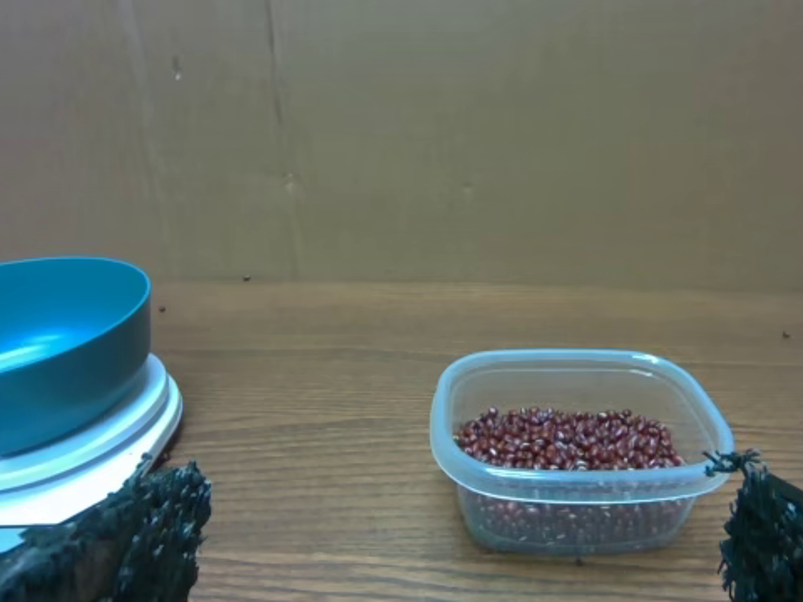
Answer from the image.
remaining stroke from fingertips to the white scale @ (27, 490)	15.4 centimetres
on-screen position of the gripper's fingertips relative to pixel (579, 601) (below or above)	Above
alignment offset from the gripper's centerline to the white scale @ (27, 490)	24.9 centimetres to the left, 15.1 centimetres down
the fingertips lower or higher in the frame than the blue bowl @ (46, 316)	Lower
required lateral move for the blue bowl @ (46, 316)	Left
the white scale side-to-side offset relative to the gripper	24.9 centimetres to the left
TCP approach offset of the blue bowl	28.0 centimetres
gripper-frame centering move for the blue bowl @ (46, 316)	31.6 centimetres to the left, 10.6 centimetres down
